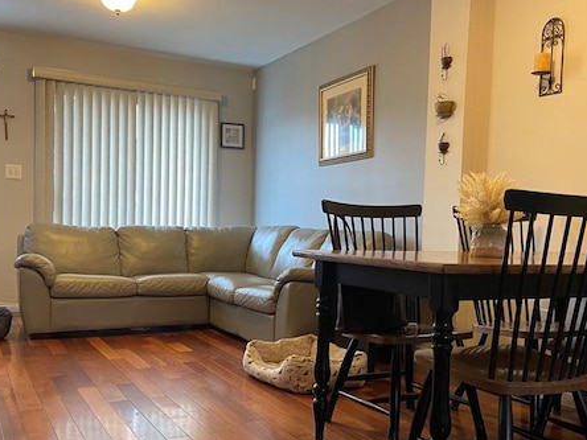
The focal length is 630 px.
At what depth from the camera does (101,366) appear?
12.1ft

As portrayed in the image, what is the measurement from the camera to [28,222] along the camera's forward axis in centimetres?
561

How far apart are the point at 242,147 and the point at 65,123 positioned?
1.72m

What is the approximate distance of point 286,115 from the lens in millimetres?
5917

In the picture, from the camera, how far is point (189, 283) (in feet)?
16.3

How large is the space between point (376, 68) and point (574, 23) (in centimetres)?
169

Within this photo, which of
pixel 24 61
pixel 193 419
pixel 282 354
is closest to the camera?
pixel 193 419

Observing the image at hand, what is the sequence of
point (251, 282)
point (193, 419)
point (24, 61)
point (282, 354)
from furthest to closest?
point (24, 61) > point (251, 282) > point (282, 354) > point (193, 419)

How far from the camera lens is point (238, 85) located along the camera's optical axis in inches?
256

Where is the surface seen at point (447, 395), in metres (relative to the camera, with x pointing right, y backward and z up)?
(0.45, -1.81, -0.51)

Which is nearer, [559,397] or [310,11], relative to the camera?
[559,397]

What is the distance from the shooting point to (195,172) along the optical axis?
6.30 meters

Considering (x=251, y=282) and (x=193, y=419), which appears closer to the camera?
(x=193, y=419)

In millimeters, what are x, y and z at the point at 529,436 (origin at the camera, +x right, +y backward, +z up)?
(815, -2134, -748)

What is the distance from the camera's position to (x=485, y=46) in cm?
371

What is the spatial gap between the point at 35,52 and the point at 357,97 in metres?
2.90

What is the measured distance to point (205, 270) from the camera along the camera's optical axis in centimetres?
552

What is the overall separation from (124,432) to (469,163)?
7.88 feet

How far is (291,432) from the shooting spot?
2547 millimetres

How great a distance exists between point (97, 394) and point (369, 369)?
1386 millimetres

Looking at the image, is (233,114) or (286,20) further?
(233,114)

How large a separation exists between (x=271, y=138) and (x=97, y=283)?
2.34m

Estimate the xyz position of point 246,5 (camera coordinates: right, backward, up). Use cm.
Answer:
(-34, -465, 154)
